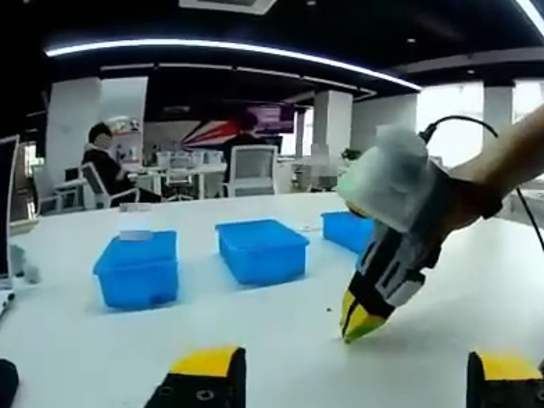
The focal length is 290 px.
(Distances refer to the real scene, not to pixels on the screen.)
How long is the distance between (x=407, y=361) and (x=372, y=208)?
5.91 inches

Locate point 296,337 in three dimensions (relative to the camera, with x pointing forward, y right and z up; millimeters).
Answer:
(279, 20, -137)

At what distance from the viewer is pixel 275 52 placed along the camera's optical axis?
372.7 cm

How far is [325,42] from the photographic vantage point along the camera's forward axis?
3535 mm

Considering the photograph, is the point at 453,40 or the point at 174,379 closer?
the point at 174,379

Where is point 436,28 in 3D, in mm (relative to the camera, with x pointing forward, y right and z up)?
(2601, 1765, 2146)

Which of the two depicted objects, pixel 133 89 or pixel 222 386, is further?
pixel 133 89

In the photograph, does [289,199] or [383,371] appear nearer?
[383,371]

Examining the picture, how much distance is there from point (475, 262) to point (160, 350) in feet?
1.732

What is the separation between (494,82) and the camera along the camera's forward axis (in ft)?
11.315

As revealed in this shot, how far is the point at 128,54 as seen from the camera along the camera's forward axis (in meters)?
3.858

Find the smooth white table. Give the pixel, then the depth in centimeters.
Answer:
(300, 403), 18.8 centimeters

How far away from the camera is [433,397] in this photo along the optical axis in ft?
0.554

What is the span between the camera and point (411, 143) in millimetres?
186

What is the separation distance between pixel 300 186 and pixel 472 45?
3634mm

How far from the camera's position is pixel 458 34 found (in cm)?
257.4

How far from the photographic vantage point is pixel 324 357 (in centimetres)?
24.4

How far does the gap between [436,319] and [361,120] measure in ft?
18.049
